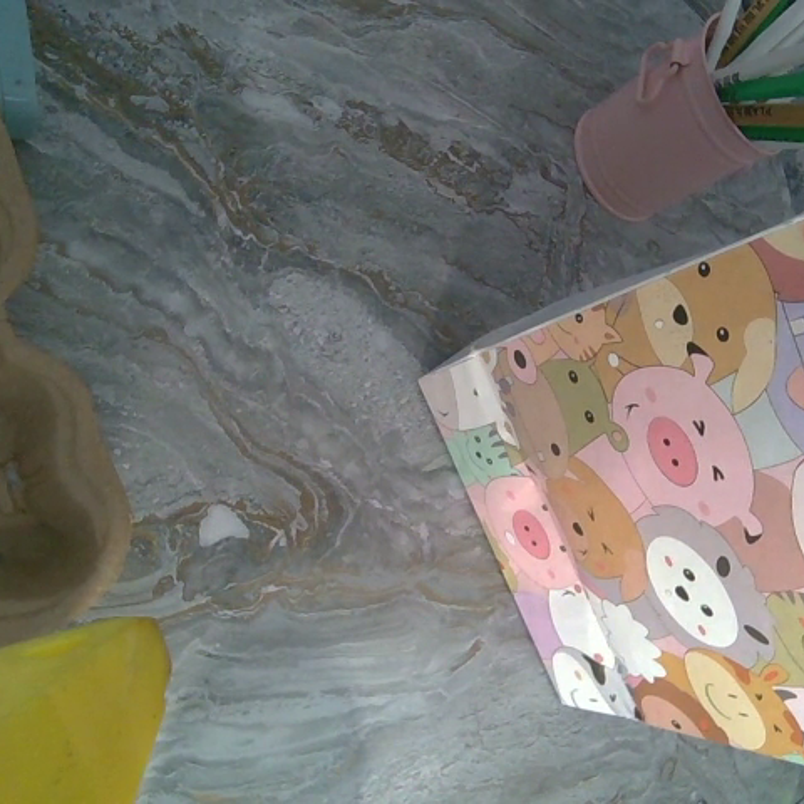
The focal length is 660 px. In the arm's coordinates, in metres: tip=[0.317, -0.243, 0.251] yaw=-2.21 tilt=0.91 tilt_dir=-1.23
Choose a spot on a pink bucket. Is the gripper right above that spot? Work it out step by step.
Pink bucket: pixel (662, 141)
Going straight down, the gripper lands at: (171, 605)
Error right in the picture ≈ 0.246 m
Error up in the picture ≈ 0.289 m
Picture right, in the arm's axes = (cos(yaw), sin(yaw)) = (cos(-2.21), sin(-2.21)) = (-0.597, -0.803)
Picture up, in the arm's axes = (-sin(yaw), cos(yaw)) = (0.803, -0.597)
Move = error right · picture right + error up · picture up = 0.246 · (-0.597, -0.803) + 0.289 · (0.803, -0.597) = (0.085, -0.370) m
New position = tip + move = (0.317, -0.243) + (0.085, -0.370) = (0.402, -0.613) m
Length of the move = √(0.085² + (-0.370)²) = 0.380 m
Lined up (within 0.02 m)? 0.380 ≥ 0.02, so no
